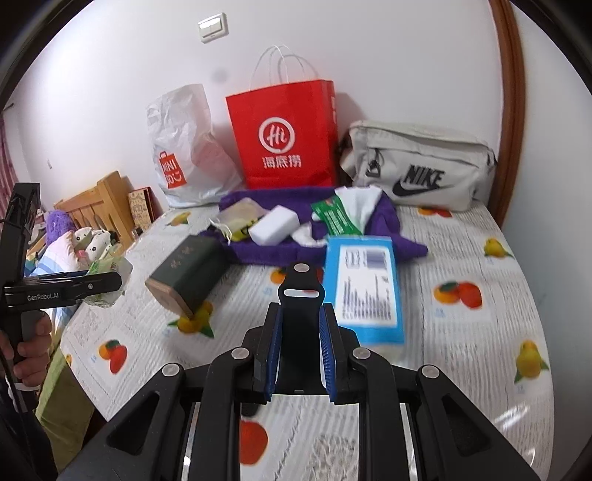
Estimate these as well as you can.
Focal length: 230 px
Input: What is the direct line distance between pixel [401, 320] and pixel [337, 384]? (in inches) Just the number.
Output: 6.5
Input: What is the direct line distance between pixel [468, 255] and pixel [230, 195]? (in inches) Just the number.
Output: 20.8
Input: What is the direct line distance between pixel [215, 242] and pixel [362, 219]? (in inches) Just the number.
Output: 10.0
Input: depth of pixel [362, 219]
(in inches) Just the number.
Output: 15.5
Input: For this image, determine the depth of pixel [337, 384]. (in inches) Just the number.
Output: 2.7
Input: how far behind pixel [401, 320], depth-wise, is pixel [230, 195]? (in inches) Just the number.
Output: 12.4
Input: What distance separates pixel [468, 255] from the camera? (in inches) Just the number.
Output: 12.9
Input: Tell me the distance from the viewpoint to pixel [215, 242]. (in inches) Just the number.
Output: 13.4
